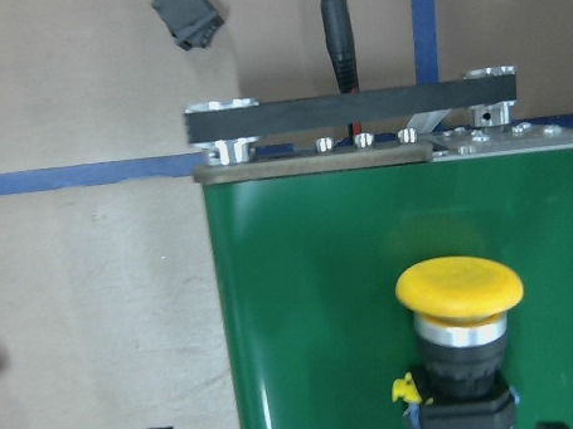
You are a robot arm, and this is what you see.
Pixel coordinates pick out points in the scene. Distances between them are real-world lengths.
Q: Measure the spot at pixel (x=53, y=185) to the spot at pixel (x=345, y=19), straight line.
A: Close to 6.3 inches.
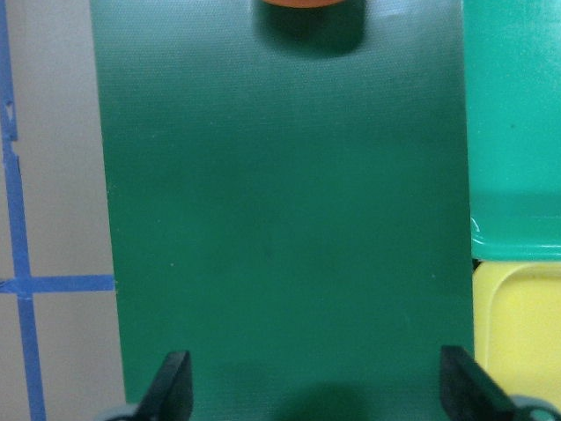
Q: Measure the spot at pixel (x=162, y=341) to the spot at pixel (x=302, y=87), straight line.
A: Close to 4.7 inches.
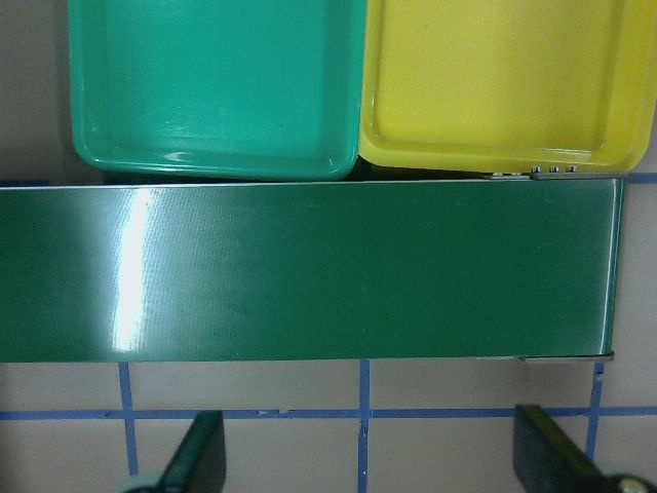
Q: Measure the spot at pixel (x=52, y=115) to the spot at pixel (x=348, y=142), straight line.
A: Close to 10.8 inches.
